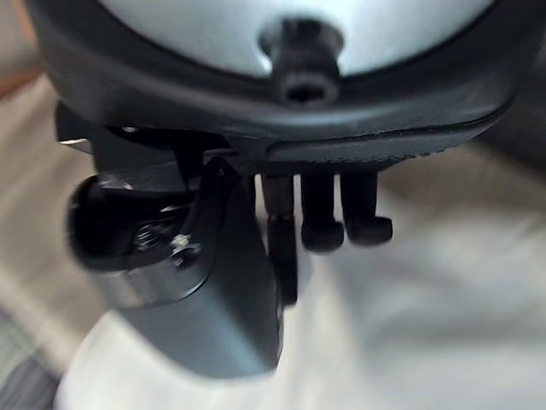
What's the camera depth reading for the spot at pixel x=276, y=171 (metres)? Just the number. 0.092
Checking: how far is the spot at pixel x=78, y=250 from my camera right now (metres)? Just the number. 0.058
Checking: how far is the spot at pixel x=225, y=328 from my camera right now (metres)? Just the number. 0.073
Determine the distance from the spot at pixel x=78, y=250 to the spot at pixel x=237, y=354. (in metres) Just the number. 0.054
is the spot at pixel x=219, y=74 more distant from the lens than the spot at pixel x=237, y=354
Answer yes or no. no
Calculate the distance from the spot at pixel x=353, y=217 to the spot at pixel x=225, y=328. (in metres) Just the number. 0.081
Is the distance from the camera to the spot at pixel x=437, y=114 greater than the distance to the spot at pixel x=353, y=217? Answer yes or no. no
